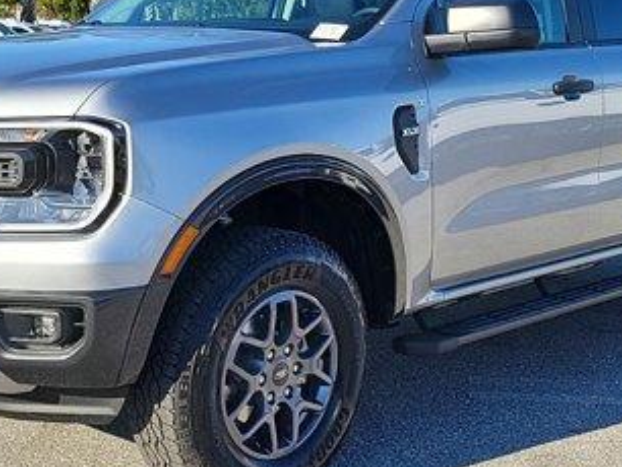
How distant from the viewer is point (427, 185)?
3.83 meters

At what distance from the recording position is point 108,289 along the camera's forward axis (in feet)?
9.86

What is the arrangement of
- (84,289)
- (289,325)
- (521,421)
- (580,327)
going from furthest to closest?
(580,327) > (521,421) > (289,325) > (84,289)

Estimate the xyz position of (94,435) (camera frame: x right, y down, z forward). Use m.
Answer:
(-0.76, 0.71, 4.07)

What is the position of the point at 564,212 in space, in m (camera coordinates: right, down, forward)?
(0.97, -0.08, 4.44)

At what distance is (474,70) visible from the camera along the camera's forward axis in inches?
158

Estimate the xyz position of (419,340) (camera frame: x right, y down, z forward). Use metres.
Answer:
(0.37, 0.36, 3.91)

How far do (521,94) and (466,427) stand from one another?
123 centimetres

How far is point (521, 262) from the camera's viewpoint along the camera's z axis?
4347mm

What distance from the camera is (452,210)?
155 inches

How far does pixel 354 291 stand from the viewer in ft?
12.0

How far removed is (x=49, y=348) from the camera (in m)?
3.05

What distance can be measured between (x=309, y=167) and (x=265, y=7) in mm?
1067

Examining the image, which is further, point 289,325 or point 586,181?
point 586,181

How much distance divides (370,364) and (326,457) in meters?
1.41

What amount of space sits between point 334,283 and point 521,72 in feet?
3.94

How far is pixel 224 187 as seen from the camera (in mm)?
3241

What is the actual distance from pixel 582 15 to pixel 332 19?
128cm

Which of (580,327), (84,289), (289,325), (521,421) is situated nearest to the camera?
(84,289)

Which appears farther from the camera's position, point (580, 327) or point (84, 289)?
point (580, 327)

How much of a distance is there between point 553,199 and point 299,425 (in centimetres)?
142

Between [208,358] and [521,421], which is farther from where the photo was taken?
[521,421]

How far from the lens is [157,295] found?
3.11m
